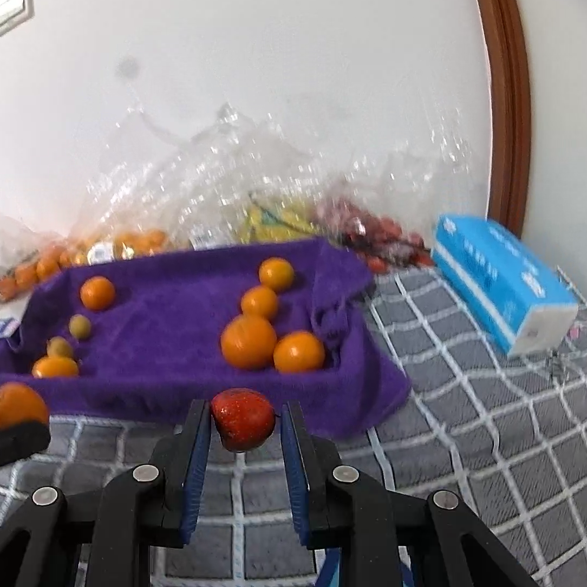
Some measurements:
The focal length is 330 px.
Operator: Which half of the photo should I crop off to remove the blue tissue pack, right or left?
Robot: right
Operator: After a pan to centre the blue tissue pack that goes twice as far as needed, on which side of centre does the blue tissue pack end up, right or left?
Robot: left
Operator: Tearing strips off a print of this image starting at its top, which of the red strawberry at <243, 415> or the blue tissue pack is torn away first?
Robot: the blue tissue pack
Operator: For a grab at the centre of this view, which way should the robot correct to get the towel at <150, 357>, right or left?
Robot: left
